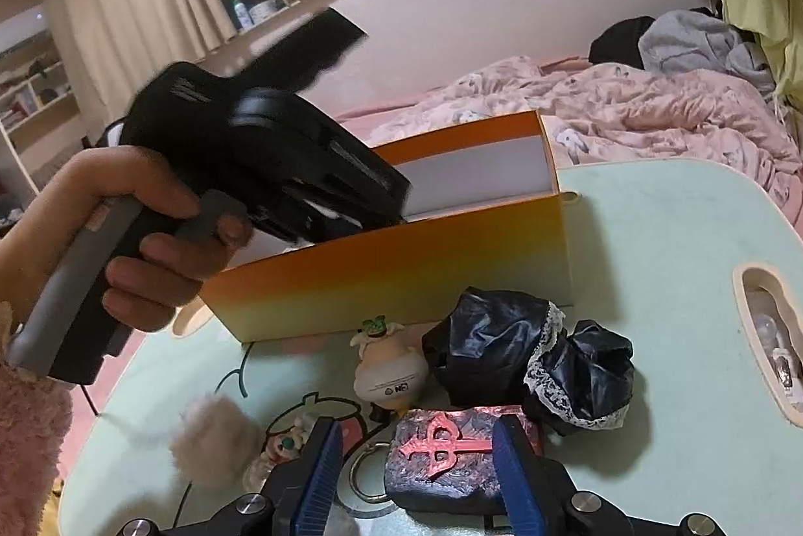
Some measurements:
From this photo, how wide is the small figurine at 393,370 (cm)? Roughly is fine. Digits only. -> 4
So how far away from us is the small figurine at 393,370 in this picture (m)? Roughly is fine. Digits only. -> 0.18
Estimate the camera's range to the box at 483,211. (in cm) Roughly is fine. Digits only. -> 18
